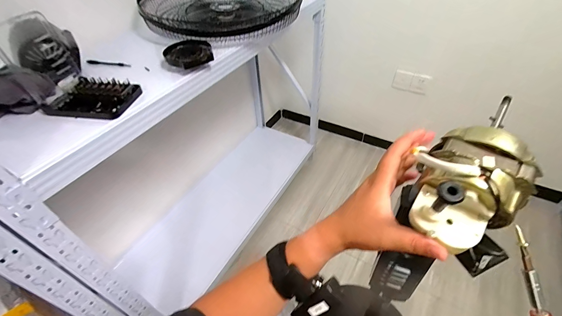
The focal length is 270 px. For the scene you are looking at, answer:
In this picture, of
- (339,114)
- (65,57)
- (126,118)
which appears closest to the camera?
(126,118)

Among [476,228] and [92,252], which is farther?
[92,252]

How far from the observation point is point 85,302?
612 mm

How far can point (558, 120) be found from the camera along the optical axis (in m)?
1.257

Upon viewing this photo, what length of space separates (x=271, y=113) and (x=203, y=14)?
1.019m

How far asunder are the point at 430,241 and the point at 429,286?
1.092 meters

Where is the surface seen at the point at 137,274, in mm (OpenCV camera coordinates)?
(-573, 467, 1100)

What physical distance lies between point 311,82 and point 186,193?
2.768 ft

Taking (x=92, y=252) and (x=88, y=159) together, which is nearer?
(x=88, y=159)

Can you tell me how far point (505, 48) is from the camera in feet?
4.119

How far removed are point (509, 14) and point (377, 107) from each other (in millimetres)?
667

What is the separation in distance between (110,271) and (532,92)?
1.781 meters

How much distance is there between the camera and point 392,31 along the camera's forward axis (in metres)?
1.362

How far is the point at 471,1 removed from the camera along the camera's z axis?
3.978 feet

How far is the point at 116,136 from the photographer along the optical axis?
0.538 meters

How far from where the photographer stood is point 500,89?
133.0cm

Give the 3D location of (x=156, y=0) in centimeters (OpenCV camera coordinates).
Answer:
(-43.2, -54.6, 95.6)

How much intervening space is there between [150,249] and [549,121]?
6.245ft

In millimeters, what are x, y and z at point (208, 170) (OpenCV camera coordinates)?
(-390, 66, 1484)

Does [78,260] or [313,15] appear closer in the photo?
[78,260]

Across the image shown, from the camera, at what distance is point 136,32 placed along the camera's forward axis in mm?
830

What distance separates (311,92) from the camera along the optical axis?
141.5cm

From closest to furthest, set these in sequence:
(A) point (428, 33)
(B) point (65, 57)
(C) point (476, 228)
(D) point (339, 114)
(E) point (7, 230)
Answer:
(C) point (476, 228), (E) point (7, 230), (B) point (65, 57), (A) point (428, 33), (D) point (339, 114)
